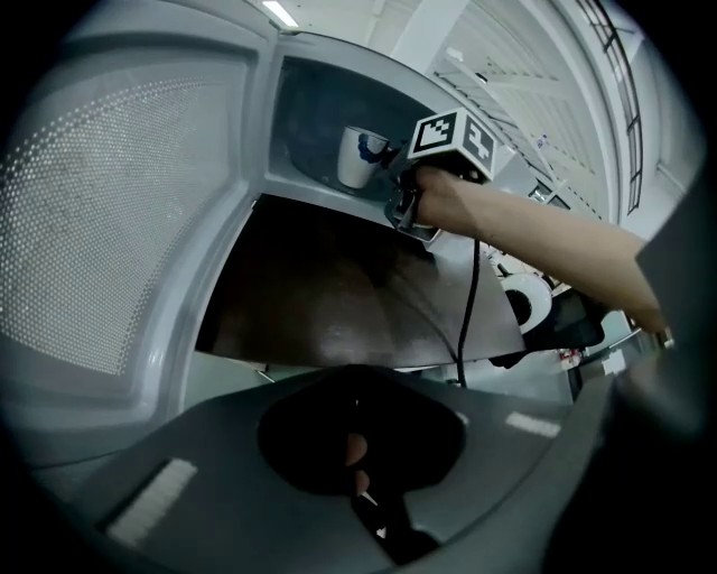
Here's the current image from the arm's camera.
Prompt: How far into the scene is the surface at (x=262, y=358), counting from the camera? Give it in metres. Reply in plain English.
Response: The photo places the surface at (x=262, y=358) at a depth of 0.147 metres.

Prompt: What's the distance from my viewpoint to the surface at (x=292, y=153)? Give it in metres. Reply in plain English.
Response: From the viewpoint of this photo, the surface at (x=292, y=153) is 0.275 metres away.

Prompt: Quick check: how far is the surface at (x=304, y=158) from the surface at (x=292, y=153)? Give it in metres. Reply in plain English.
Response: In the real scene, the surface at (x=304, y=158) and the surface at (x=292, y=153) are separated by 0.029 metres, point to point.

Prompt: Check if the surface at (x=399, y=336) is closer to camera than the surface at (x=332, y=181). (Y/N)
Response: Y.

Prompt: the depth at the surface at (x=429, y=353)? Give it in metres. Reply in plain English.
Response: In this image, the depth of the surface at (x=429, y=353) is roughly 0.221 metres.

Prompt: Which has the lower depth value, the surface at (x=242, y=336) or the surface at (x=304, y=158)? Reply in plain English.
Response: Of the surface at (x=242, y=336) and the surface at (x=304, y=158), the one in front from the camera's view is the surface at (x=242, y=336).

